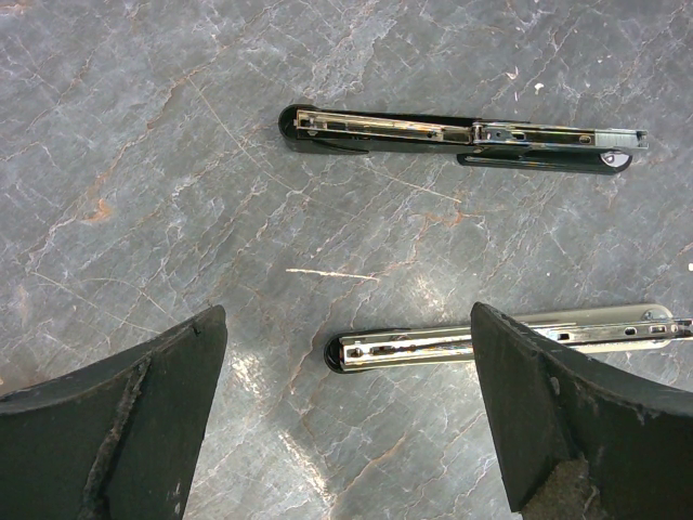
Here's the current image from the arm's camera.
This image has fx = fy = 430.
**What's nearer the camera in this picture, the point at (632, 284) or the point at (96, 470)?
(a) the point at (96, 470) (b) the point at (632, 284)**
(a)

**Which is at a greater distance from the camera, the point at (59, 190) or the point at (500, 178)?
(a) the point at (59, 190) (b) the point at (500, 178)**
(b)

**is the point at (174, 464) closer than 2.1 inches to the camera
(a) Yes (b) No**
(b)

